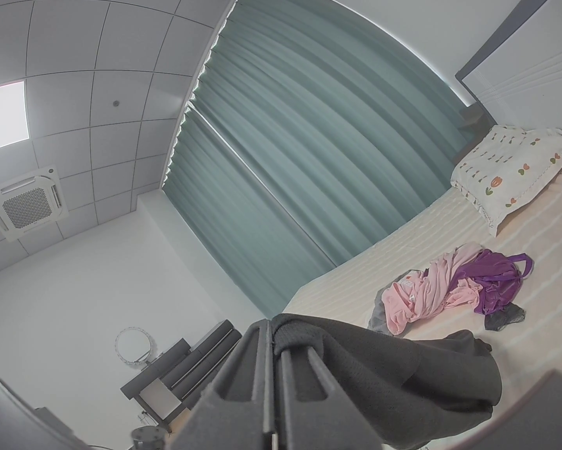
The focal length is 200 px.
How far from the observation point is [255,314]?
9.558 feet

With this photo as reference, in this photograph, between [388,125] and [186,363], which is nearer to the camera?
[388,125]

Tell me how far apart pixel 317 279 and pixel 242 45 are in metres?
2.322

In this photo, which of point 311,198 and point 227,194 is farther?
point 227,194

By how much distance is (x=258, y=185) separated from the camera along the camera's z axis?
2085mm

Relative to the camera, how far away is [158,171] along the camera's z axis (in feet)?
9.170

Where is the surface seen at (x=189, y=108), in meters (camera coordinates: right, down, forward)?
(-1.139, -1.465, 2.161)

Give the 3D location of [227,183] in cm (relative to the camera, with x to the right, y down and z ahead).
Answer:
(-62.6, -48.9, 230.1)

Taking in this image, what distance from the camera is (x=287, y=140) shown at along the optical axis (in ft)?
5.707

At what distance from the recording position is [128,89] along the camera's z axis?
1.415 metres

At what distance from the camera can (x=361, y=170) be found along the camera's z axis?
1525 millimetres

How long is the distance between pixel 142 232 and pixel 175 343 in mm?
1852

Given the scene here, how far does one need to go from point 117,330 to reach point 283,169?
2894mm

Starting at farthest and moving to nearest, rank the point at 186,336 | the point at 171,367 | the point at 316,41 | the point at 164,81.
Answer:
1. the point at 186,336
2. the point at 171,367
3. the point at 164,81
4. the point at 316,41

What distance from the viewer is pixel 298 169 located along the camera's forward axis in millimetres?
1795

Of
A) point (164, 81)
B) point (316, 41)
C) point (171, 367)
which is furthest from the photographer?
point (171, 367)

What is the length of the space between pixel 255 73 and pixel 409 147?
149.3cm

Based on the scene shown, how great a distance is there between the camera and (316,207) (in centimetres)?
184.8

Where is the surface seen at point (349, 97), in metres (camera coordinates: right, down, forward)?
(0.540, -0.964, 1.348)

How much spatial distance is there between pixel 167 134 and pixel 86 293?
8.134 feet

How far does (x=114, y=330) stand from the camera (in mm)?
1970

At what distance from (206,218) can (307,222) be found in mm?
1556
